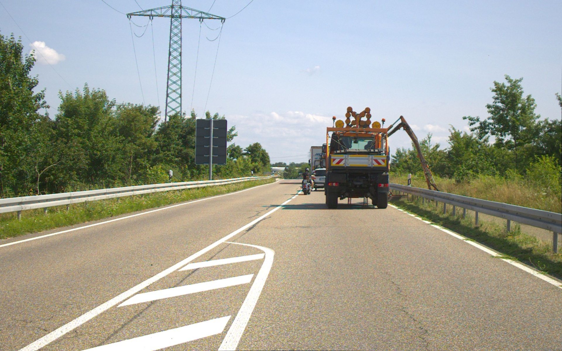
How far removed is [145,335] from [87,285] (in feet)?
12.6

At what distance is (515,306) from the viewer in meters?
11.0

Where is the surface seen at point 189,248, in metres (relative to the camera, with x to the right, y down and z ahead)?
(-1.65, 1.39, 18.46)

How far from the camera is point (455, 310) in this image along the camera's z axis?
10628 mm

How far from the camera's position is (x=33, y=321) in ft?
32.1

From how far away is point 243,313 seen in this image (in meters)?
10.4

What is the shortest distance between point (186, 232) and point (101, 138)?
111ft

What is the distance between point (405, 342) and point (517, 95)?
161 feet

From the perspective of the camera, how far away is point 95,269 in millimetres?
14532

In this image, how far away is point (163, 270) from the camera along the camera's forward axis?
47.1 feet

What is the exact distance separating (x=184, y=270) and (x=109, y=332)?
5.31 metres

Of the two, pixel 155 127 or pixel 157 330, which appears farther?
pixel 155 127

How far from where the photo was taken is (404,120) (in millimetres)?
41858

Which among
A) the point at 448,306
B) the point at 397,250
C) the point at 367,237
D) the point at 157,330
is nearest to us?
the point at 157,330

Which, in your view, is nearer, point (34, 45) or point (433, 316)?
point (433, 316)

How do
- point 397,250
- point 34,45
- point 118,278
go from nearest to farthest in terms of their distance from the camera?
point 118,278
point 397,250
point 34,45

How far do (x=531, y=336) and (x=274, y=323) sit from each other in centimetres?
241

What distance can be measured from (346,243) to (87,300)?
9.20m

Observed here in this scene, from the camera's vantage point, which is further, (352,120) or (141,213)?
(352,120)

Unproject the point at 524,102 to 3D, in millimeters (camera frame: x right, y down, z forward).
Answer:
(13693, -3863, 55958)

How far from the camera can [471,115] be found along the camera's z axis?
57520 mm

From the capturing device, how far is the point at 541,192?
36.4m

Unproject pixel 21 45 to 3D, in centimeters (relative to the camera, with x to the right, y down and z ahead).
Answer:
(-1165, -568, 4533)
